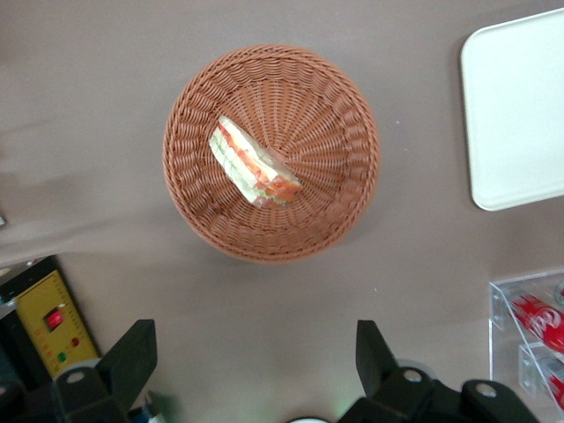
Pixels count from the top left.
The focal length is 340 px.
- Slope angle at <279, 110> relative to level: 2 deg
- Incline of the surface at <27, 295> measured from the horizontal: 89 deg
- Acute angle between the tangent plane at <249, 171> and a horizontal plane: 45 deg
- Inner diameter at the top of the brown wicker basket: 0.275 m
